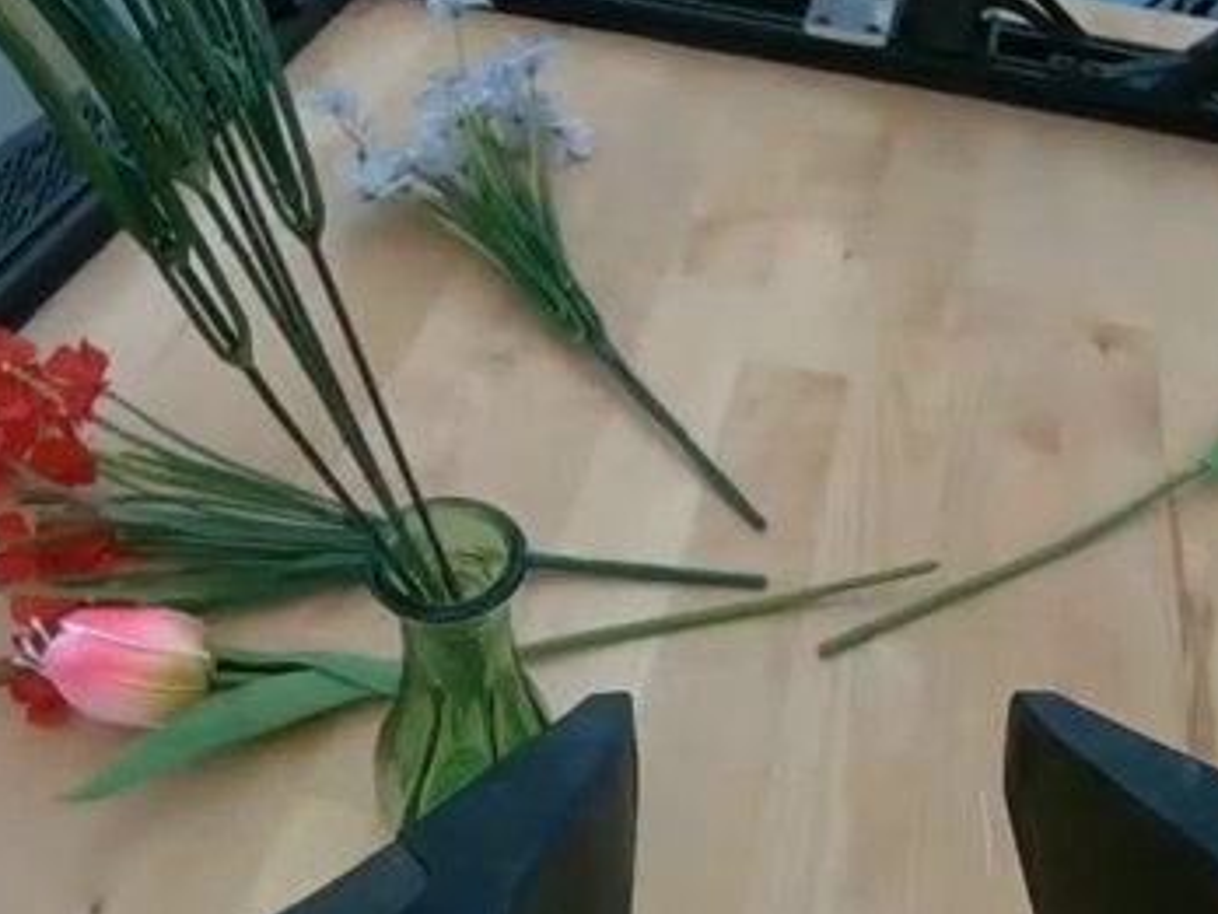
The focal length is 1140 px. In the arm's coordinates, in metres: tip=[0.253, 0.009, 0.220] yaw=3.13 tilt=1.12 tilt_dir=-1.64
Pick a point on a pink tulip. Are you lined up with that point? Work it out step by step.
Pink tulip: pixel (117, 663)
Spot straight below the gripper: below the image
Error right in the image ≈ -0.170 m
Error up in the image ≈ 0.150 m
Image right, in the arm's axes = (cos(yaw), sin(yaw)) = (cos(3.13), sin(3.13)) = (-1.000, 0.012)
Image up, in the arm's axes = (-sin(yaw), cos(yaw)) = (-0.012, -1.000)
Move = error right × image right + error up × image up = -0.170 × (-1.000, 0.012) + 0.150 × (-0.012, -1.000) = (0.168, -0.152) m
Target = tip + move = (0.253, 0.009) + (0.168, -0.152) = (0.421, -0.143) m
Length of the move = √(0.168² + (-0.152)²) = 0.227 m
Lined up (within 0.02 m)? 0.227 ≥ 0.02, so no
